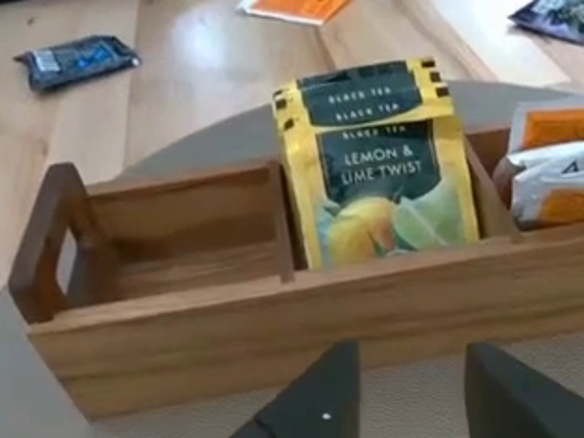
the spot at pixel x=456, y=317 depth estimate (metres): 0.21
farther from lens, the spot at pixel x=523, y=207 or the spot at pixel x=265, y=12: spot at pixel x=265, y=12
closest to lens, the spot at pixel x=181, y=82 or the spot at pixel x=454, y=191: spot at pixel x=454, y=191
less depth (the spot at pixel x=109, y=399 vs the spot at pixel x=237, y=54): spot at pixel x=109, y=399
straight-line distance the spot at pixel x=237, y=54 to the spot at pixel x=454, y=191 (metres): 0.27
